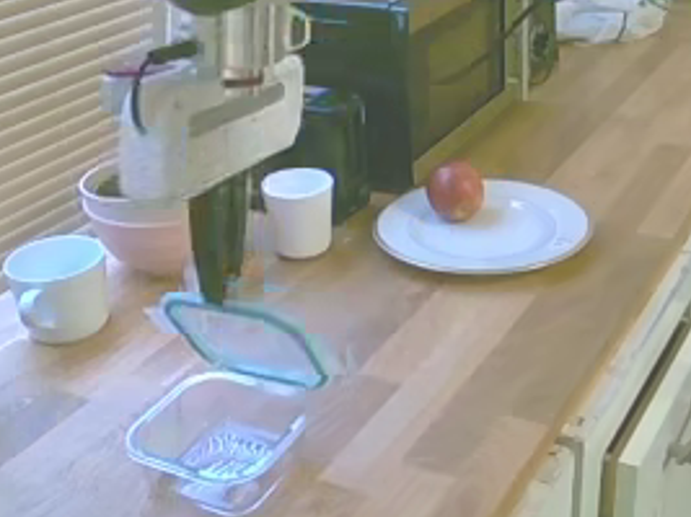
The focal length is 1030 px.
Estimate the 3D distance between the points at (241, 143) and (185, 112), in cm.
8.3
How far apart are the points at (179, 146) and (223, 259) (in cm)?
12.3
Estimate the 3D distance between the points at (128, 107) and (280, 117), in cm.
16.1
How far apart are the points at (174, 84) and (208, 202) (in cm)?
11.5
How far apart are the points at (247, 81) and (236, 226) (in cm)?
11.5
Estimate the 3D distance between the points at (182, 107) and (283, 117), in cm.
14.7
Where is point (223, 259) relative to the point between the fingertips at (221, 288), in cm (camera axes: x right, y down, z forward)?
0.5, -2.2, -2.5
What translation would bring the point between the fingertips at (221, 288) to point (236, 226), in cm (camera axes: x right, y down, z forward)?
1.3, -4.6, -1.7
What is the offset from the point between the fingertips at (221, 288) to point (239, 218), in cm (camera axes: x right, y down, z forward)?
1.5, -5.2, -1.5
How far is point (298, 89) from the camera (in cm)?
78.7
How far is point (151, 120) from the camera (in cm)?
63.1
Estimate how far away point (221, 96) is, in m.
0.68
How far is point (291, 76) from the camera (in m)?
0.77
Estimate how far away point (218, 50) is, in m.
0.66
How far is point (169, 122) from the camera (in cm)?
63.1
